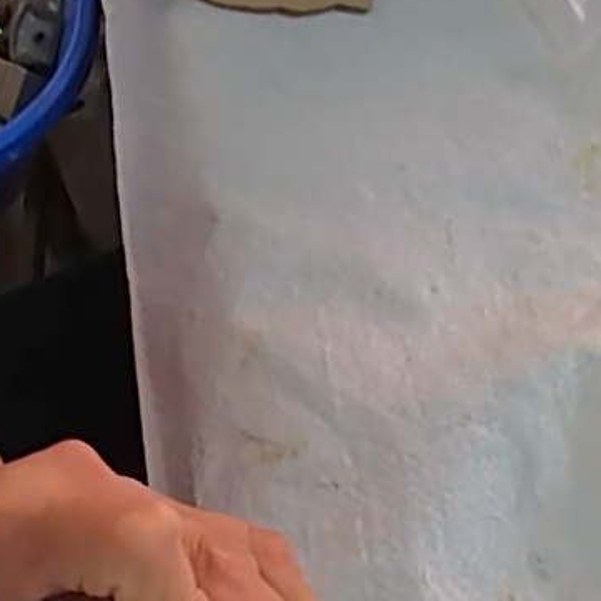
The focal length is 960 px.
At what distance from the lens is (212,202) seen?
37.1cm

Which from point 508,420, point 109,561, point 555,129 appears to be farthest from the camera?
point 555,129

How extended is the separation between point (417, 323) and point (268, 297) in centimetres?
5.4

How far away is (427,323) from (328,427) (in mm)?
55

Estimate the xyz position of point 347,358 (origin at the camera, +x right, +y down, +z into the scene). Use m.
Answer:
(0.016, 0.020, 0.331)

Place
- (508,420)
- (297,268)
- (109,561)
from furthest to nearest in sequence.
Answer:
1. (297,268)
2. (508,420)
3. (109,561)

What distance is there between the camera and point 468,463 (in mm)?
307

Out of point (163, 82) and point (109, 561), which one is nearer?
point (109, 561)

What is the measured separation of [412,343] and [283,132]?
0.106 m

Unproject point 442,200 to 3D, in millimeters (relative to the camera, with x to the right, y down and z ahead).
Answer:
(56, -39, 373)

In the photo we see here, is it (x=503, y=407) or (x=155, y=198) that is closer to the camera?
(x=503, y=407)

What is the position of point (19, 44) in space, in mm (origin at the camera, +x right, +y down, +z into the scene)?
(-176, -160, 606)

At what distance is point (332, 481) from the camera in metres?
0.309

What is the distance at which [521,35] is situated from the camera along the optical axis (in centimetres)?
42.4

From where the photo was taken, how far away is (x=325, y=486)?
0.309m

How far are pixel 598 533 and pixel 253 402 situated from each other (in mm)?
120

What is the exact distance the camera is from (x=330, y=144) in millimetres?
382

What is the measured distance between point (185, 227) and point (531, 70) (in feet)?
0.543

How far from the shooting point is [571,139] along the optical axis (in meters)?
0.391

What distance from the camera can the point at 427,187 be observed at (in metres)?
0.376

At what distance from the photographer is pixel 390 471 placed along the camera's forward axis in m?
0.307

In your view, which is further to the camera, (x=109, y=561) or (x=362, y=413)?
(x=362, y=413)

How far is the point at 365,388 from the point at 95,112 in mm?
1064
